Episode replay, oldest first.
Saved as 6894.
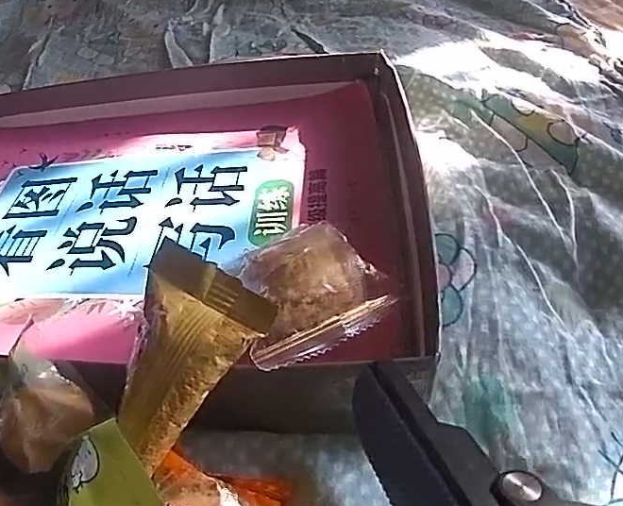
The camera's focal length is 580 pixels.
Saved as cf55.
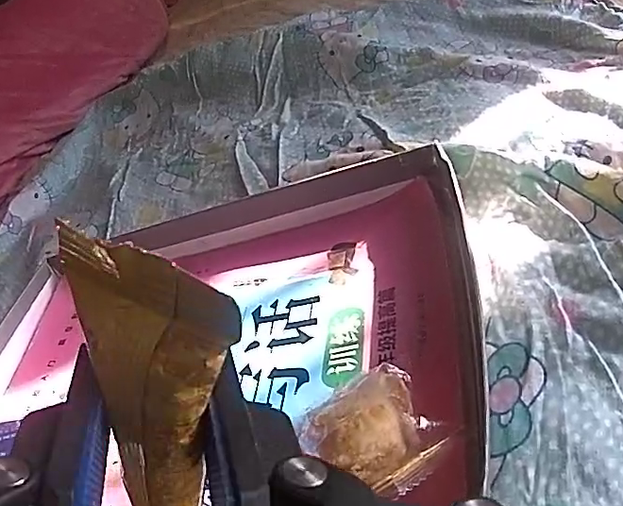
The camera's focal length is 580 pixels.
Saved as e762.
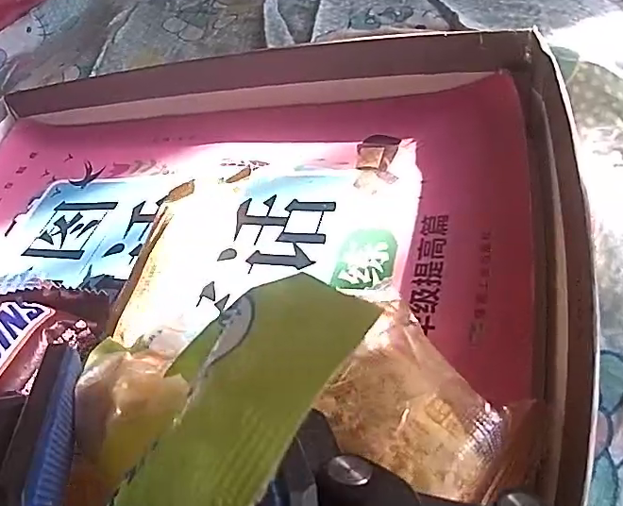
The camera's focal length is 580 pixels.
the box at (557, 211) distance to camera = 6.7 inches
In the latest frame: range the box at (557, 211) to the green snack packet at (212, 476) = 5.4 inches
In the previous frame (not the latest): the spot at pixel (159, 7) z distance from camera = 45.0 inches
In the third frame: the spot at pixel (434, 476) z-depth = 4.2 inches
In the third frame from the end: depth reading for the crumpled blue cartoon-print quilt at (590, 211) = 10.1 inches
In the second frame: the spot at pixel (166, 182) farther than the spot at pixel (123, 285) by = 16.5 inches
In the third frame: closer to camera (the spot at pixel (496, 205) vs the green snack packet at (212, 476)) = the green snack packet at (212, 476)
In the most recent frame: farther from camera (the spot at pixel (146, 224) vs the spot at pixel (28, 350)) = the spot at pixel (146, 224)
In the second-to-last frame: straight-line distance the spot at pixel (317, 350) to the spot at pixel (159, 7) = 42.7 inches
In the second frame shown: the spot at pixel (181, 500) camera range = 4.3 inches
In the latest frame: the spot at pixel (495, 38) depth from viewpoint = 8.8 inches
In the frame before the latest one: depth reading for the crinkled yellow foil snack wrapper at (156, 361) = 4.0 inches
